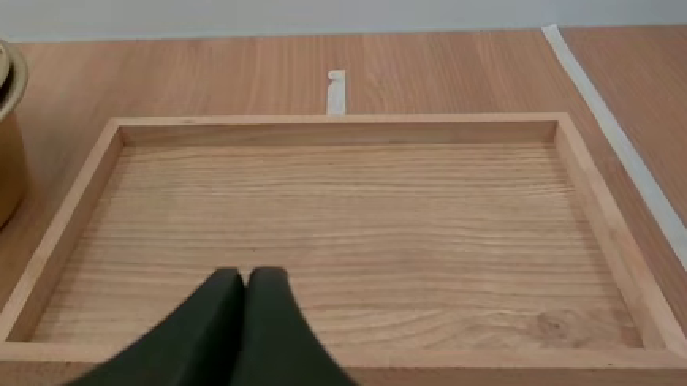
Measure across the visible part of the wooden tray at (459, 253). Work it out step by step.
Actual span ~ 25.7 cm
Edges: (35, 254), (643, 261)
Span in pixels = sqrt((643 - 35)**2 + (261 - 254)**2) = 608 px
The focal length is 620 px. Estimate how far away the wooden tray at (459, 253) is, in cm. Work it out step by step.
Distance from the camera = focal length * actual span / span in pixels = 620 * 25.7 / 608 = 26.2 cm
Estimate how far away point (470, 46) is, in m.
0.453
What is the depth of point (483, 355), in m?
0.219
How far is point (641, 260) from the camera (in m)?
0.248
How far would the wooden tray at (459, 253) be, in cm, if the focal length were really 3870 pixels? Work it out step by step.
Distance from the camera = focal length * actual span / span in pixels = 3870 * 25.7 / 608 = 163.6 cm
